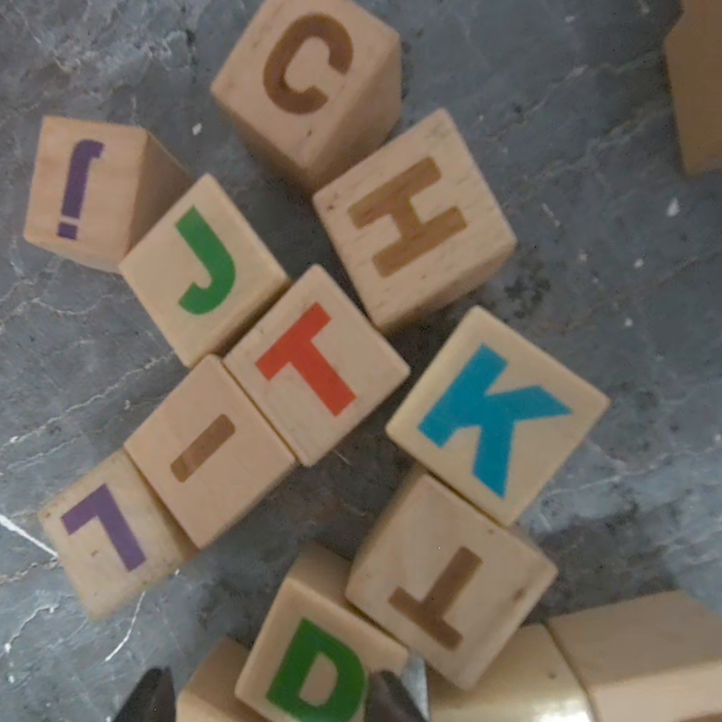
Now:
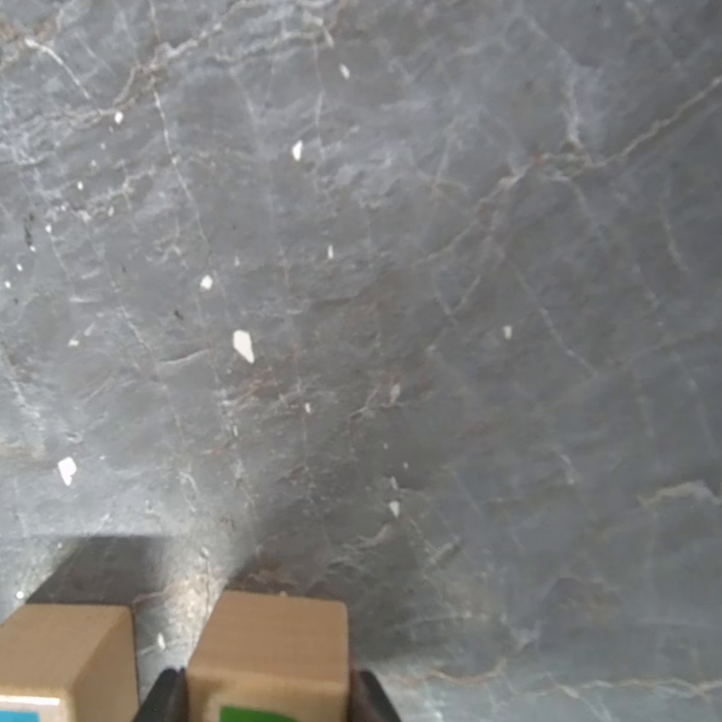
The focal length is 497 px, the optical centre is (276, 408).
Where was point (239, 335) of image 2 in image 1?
out of view
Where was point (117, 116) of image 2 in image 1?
out of view
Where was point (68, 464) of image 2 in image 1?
out of view
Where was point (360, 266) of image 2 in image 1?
out of view
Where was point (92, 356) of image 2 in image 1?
out of view
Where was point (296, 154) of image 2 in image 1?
out of view
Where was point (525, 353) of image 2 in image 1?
out of view
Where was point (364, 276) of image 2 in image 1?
out of view
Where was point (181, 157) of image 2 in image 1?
out of view
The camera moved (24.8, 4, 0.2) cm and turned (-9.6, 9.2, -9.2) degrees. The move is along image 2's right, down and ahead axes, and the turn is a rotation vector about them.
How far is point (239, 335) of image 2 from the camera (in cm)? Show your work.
In image 1: out of view, so can't triangulate
Depth ≈ 10.7 cm
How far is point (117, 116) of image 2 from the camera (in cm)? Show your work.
In image 1: out of view, so can't triangulate
Depth ≈ 10.3 cm
